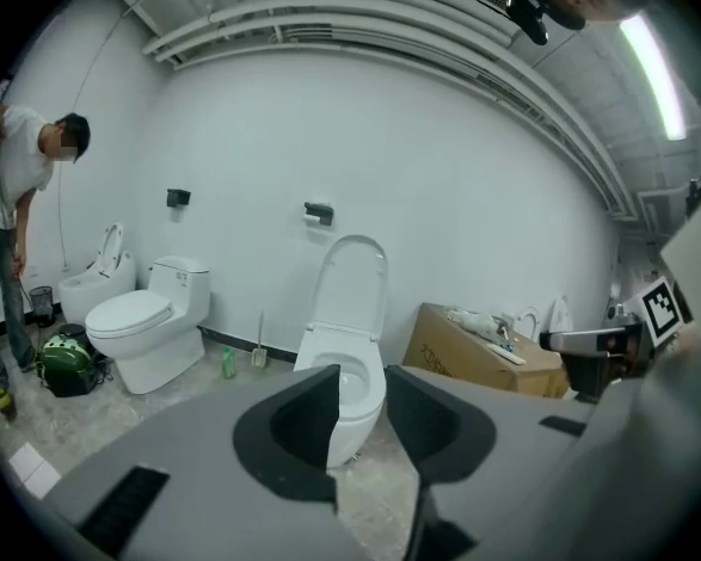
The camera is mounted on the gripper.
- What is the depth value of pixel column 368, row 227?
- Close to 111 centimeters.
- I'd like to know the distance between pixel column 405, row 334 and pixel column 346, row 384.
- Close to 62 centimeters.
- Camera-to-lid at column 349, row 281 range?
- Close to 94 centimeters.
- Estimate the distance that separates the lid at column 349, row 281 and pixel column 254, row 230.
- Estimated: 72 centimeters.
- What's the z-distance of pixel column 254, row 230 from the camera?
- It's 110 centimeters away.
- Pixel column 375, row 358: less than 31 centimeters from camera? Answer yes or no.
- No.
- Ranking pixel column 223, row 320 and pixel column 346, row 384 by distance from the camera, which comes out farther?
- Pixel column 223, row 320 is the more distant one.
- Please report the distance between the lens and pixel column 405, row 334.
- It's roughly 123 centimeters from the lens.
